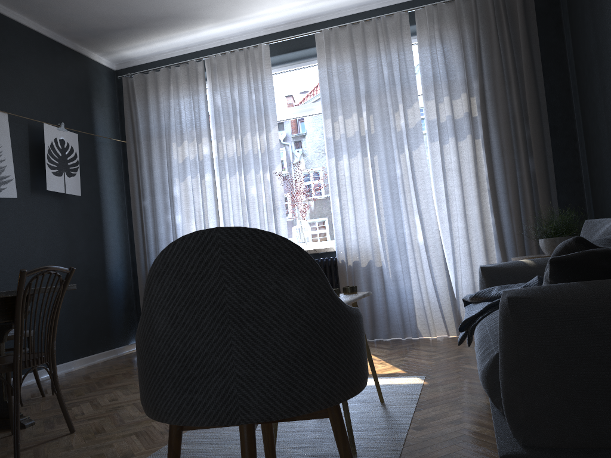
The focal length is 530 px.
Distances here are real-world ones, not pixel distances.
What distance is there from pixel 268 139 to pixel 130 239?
6.09 feet

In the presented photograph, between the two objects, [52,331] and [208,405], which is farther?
[52,331]

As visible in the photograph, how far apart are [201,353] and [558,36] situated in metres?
4.34

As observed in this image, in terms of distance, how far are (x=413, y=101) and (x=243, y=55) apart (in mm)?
1666

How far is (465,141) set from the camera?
4.35 m

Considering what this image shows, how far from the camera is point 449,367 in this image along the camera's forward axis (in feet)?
10.5

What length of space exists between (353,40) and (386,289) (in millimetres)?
2207

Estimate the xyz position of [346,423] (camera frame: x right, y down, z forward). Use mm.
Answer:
(153, 685, 1952)

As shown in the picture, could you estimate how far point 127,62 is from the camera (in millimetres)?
5526

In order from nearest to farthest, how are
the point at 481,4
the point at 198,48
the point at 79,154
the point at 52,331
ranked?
1. the point at 52,331
2. the point at 481,4
3. the point at 79,154
4. the point at 198,48

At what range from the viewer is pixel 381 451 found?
192 centimetres

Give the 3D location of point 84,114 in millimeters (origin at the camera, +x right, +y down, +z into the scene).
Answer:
(-2116, -1180, 5063)

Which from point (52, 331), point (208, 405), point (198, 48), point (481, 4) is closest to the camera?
point (208, 405)

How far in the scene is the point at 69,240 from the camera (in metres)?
4.69

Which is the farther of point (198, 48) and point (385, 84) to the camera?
point (198, 48)

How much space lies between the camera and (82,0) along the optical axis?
14.0 feet

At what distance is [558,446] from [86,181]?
4.72 meters

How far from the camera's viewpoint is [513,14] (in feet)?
14.1

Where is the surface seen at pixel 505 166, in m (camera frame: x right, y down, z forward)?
(1.62, -0.57, 4.28)

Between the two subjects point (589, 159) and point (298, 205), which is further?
point (298, 205)

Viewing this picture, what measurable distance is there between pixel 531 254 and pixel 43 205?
4022 mm

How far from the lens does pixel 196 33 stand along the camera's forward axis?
504 cm

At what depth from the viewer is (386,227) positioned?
4.51 metres
